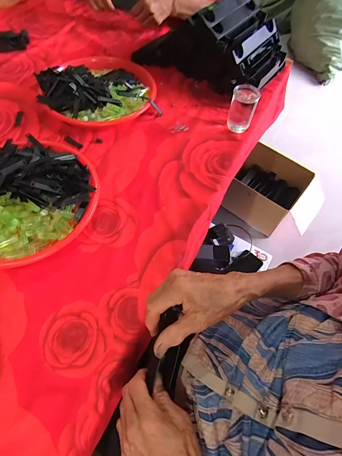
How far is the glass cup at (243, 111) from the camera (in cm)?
58.2
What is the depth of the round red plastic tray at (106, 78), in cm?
61.6
